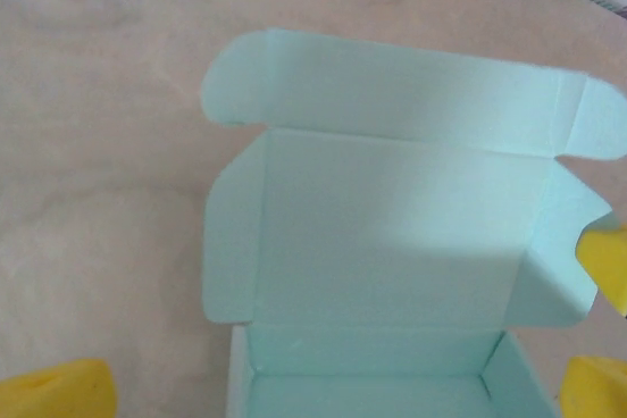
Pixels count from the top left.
hand lateral shift for the pale mint-blue thin-card paper box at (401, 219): Right: 3.1 centimeters.
the pale mint-blue thin-card paper box forward distance from tips along the gripper's axis: 11.8 centimeters.
